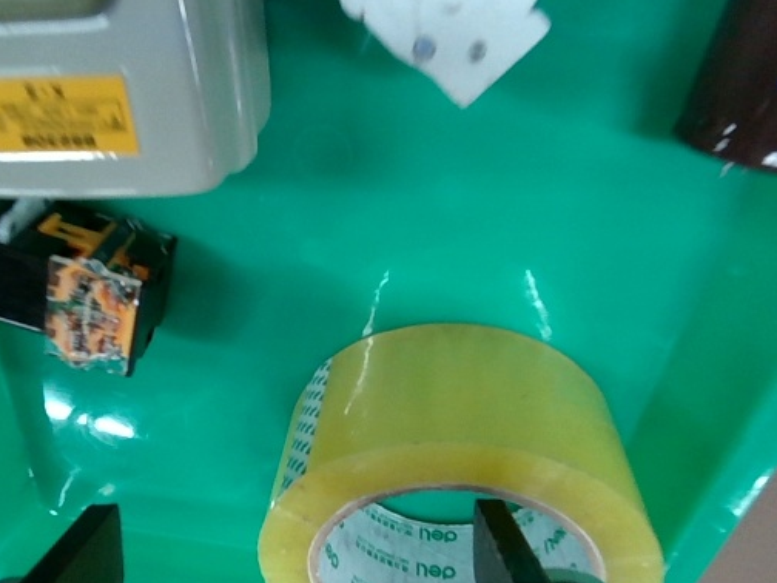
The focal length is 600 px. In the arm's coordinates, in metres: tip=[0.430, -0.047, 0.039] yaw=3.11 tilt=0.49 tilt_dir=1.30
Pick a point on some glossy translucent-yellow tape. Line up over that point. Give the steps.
Glossy translucent-yellow tape: pixel (457, 503)
Going straight down, the gripper lands at: (300, 513)
Gap right in the image ≈ 0.048 m
Gap up in the image ≈ -0.045 m
Image right, in the arm's axes = (cos(yaw), sin(yaw)) = (cos(3.11), sin(3.11)) = (-1.000, 0.032)
Image up, in the arm's axes = (-sin(yaw), cos(yaw)) = (-0.032, -1.000)
Move = gap right × image right + gap up × image up = 0.048 × (-1.000, 0.032) + (-0.045) × (-0.032, -1.000) = (-0.047, 0.047) m
New position = tip + move = (0.430, -0.047) + (-0.047, 0.047) = (0.383, 0.000) m
Distance to move = √((-0.047)² + 0.047²) = 0.066 m
Already lined up (within 0.02 m)? 0.066 ≥ 0.02, so no
